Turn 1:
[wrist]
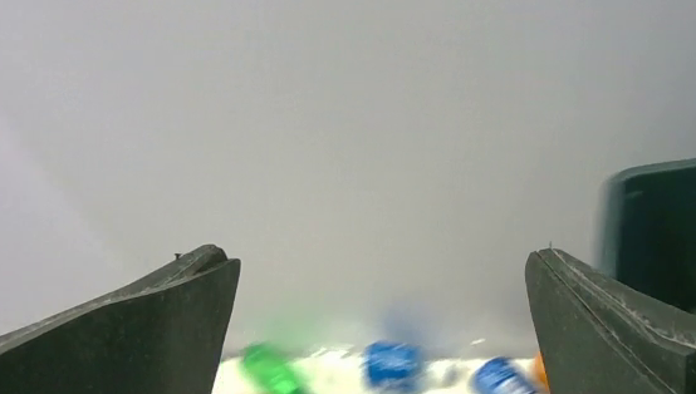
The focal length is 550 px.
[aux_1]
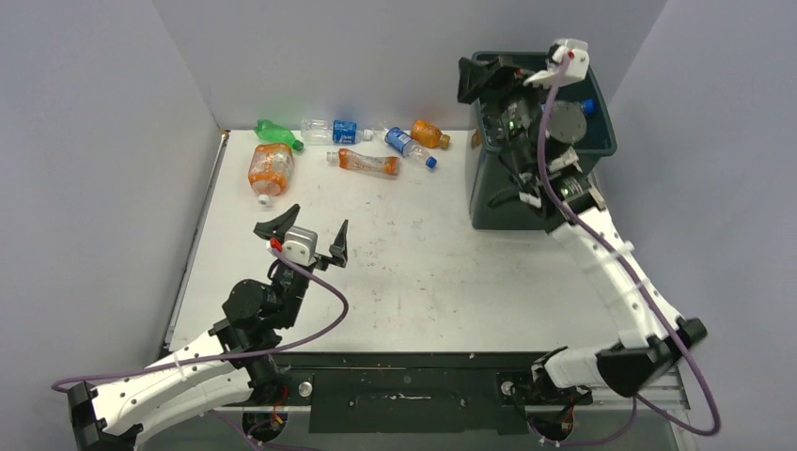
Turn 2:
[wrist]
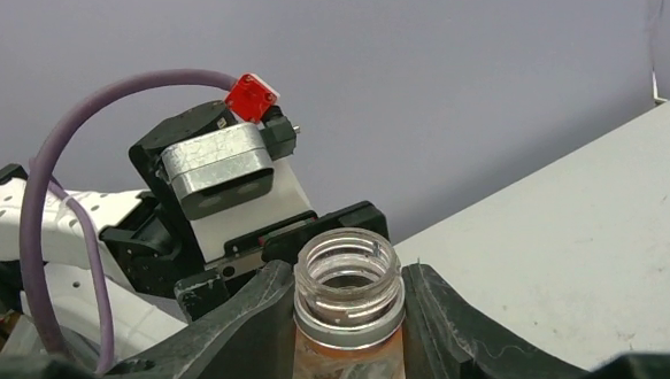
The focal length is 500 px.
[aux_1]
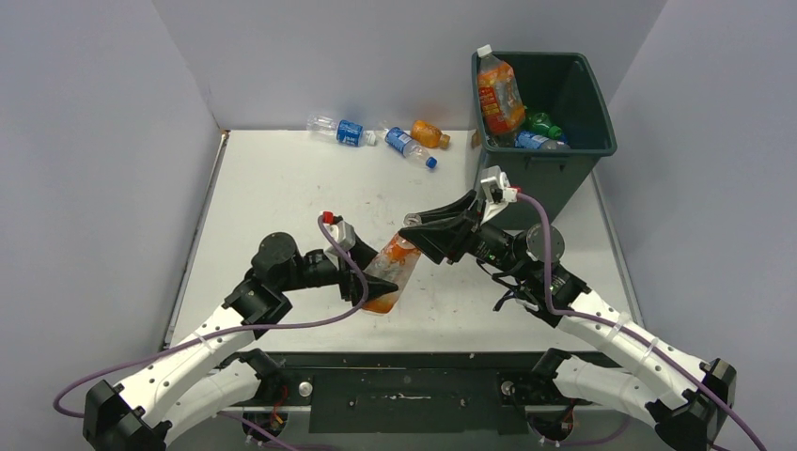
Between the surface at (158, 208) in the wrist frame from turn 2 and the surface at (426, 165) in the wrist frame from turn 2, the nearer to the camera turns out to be the surface at (158, 208) in the wrist frame from turn 2.
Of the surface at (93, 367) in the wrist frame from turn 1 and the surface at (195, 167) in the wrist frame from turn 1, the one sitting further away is the surface at (195, 167) in the wrist frame from turn 1.
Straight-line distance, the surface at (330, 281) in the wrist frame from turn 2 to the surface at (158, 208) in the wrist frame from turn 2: 23cm.
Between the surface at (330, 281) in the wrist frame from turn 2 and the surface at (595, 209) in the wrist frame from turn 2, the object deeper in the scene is the surface at (595, 209) in the wrist frame from turn 2.
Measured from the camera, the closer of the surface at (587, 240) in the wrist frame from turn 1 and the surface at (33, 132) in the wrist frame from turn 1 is the surface at (587, 240) in the wrist frame from turn 1.
